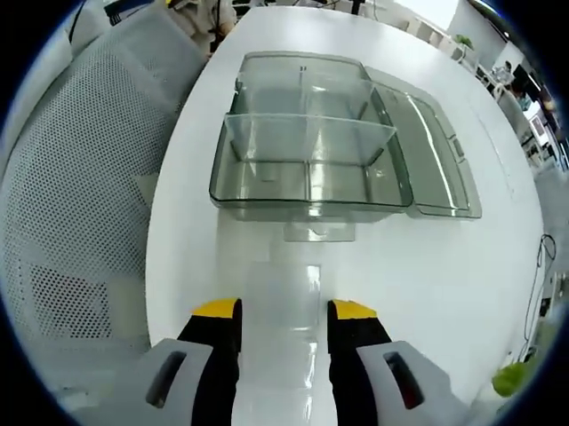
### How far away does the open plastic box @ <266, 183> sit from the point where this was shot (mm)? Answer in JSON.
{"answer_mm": 141}

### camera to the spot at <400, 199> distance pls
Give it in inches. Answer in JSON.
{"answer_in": 4.0}

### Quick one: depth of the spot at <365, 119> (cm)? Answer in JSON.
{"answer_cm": 14.2}

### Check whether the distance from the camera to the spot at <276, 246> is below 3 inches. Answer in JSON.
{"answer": false}

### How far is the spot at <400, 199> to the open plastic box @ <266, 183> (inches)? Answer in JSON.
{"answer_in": 3.8}

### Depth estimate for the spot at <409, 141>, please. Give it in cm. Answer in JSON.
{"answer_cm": 12.9}

